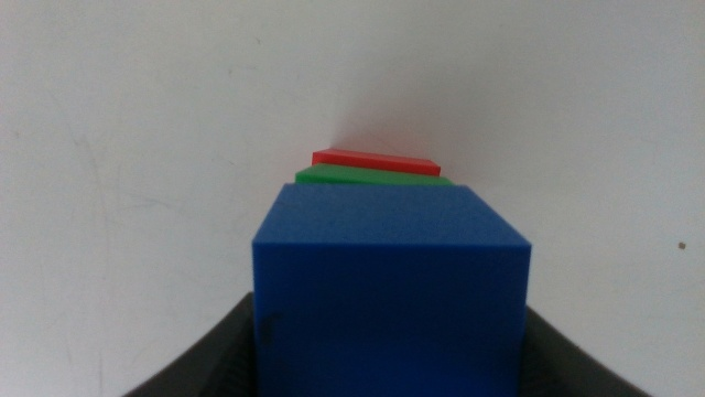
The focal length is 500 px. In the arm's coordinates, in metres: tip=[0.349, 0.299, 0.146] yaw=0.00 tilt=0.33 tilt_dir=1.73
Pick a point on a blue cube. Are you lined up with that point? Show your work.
Blue cube: pixel (388, 288)
Where the gripper would land: (375, 335)
Offset right in the image ≈ 0.002 m
Offset up in the image ≈ 0.017 m
Image right, in the arm's axes = (cos(yaw), sin(yaw)) = (cos(0.00), sin(0.00)) = (1.000, 0.000)
Image up, in the arm's axes = (-sin(yaw), cos(yaw)) = (0.000, 1.000)
Move = offset right × image right + offset up × image up = 0.002 × (1.000, 0.000) + 0.017 × (0.000, 1.000) = (0.002, 0.017) m
Goal = tip + move = (0.349, 0.299) + (0.002, 0.017) = (0.351, 0.316) m
Length of the move = √(0.002² + 0.017²) = 0.017 m
Lined up (within 0.02 m)? 0.017 < 0.02, so yes
